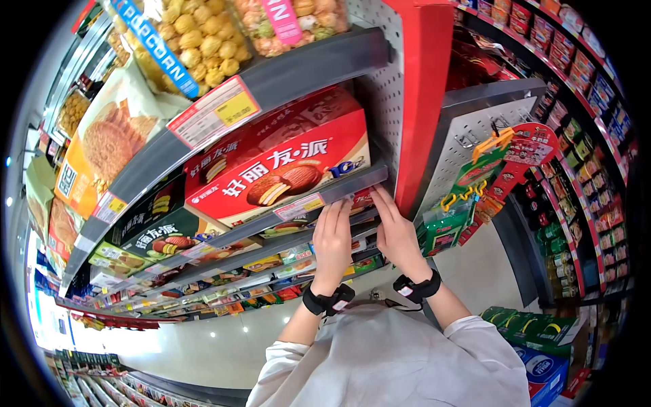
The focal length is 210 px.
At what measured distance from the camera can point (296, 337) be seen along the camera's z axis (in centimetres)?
32.9

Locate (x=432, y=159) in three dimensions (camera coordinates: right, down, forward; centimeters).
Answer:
(13.3, -5.9, 22.8)

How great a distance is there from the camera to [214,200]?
0.802 ft

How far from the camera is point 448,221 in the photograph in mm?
320

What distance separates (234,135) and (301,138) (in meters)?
0.097

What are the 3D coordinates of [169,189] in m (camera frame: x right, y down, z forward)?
(-0.231, -0.027, 0.248)

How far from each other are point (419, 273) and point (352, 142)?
0.832ft

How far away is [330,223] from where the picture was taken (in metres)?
0.312

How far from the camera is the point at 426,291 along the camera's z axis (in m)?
0.322

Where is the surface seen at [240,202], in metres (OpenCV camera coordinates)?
(-0.115, -0.007, 0.271)

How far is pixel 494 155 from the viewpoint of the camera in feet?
0.652

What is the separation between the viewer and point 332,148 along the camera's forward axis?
0.246m

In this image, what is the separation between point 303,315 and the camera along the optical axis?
1.106 ft

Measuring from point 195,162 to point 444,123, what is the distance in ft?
0.997

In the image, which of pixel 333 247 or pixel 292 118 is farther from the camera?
pixel 333 247

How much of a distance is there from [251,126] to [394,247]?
29.0 centimetres

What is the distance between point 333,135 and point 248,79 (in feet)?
0.406

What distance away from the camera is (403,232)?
33.4 centimetres

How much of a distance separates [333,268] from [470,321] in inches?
11.26
